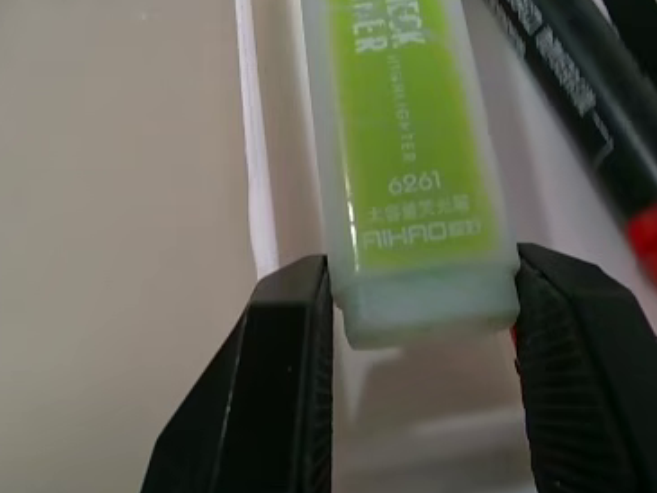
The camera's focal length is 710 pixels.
Which is nearer to the camera, would you say: the spot at pixel <508, 225> or the spot at pixel <542, 24>?
the spot at pixel <508, 225>
Please give distance of the spot at pixel <654, 270> from the spot at pixel <537, 71>. Measure in centimetres. Round it.
5 cm
what is distance of the spot at pixel <544, 324> to the camera
Measure in centimetres. Round it.
8 cm
Estimate how far from the lens the spot at pixel <537, 71> is. Measure in centimetres. Round it.
15 cm
What's the camera depth reading for the spot at pixel <342, 177>? Measure in centimetres. Round it.
9 cm
How much deeper does the spot at pixel <654, 270> sit in the image than the spot at pixel <440, 186>? Measure in centimetres. Round it.
4 cm
Determine the distance from the spot at pixel <544, 324> to the spot at pixel <440, 186>. Measure in centimetres. Round it.
2 cm
